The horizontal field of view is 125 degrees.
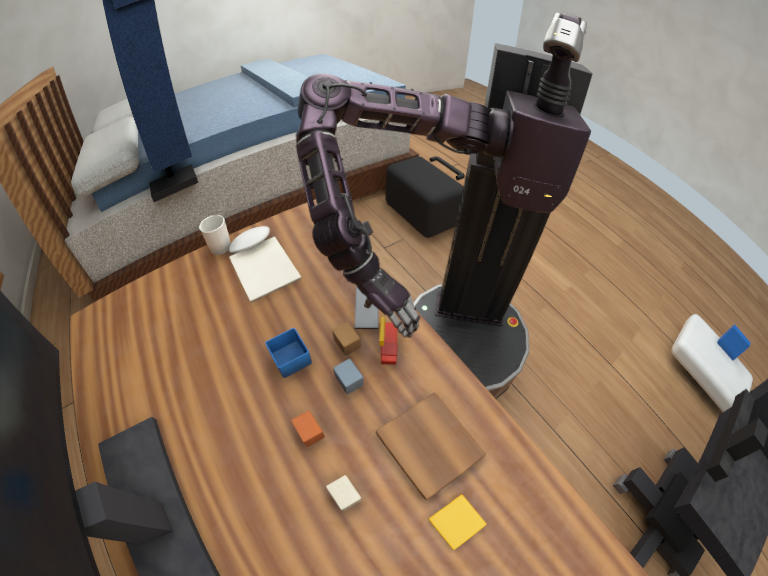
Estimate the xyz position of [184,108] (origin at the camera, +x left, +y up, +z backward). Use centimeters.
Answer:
(126.6, 113.9, -179.3)

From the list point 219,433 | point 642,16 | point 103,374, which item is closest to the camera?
point 219,433

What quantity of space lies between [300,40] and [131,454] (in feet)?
10.585

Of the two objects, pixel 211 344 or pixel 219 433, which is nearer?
pixel 219 433

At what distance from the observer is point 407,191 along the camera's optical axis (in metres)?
1.955

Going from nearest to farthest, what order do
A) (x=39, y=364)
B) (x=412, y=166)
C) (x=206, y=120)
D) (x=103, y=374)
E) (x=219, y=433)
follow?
(x=39, y=364), (x=219, y=433), (x=103, y=374), (x=206, y=120), (x=412, y=166)

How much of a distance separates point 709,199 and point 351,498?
4596 millimetres

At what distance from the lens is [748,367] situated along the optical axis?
144.2cm

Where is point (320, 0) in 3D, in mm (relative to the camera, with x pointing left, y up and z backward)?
(553, 2504, -2329)

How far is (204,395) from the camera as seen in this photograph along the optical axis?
2.127ft

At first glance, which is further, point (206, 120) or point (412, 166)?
point (412, 166)

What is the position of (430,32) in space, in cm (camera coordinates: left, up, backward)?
(-50.7, 278.7, -313.3)

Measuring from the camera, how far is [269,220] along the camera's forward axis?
39.35 inches

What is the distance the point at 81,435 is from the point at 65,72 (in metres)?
2.726

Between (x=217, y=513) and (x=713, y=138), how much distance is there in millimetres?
4769

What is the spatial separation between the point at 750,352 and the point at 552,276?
69.55 inches

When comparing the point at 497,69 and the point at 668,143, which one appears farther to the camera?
the point at 668,143

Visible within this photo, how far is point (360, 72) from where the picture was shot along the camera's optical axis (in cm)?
210.8

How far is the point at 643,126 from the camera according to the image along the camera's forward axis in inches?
122.32

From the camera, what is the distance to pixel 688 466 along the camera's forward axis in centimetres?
103.0

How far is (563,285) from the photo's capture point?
6.076 feet

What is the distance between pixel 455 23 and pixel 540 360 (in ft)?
12.263

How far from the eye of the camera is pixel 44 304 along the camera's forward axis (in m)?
1.631
